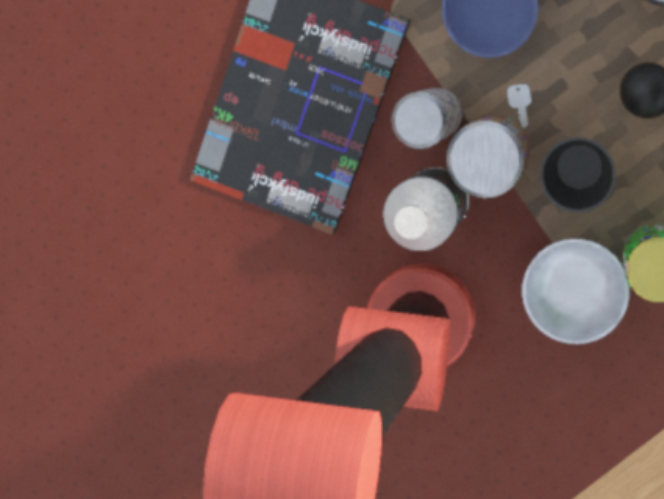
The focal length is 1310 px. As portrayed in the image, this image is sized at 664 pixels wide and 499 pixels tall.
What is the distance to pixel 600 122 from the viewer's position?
1.331 m

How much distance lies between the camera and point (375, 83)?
136.0cm

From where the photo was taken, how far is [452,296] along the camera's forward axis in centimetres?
135.8

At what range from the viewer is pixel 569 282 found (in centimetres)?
135.9

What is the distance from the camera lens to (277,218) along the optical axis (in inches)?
55.91

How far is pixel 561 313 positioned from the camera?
1364mm
